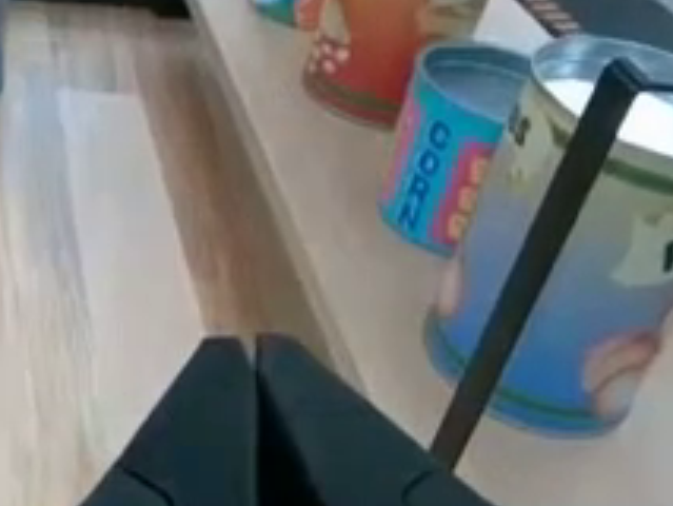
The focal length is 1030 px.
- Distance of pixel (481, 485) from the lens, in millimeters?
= 303
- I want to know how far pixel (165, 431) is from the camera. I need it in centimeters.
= 8.0
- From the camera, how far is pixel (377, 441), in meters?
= 0.082
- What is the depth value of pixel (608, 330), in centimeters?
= 30.1
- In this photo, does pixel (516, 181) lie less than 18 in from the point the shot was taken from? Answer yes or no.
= yes
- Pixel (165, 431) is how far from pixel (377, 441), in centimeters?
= 1.6
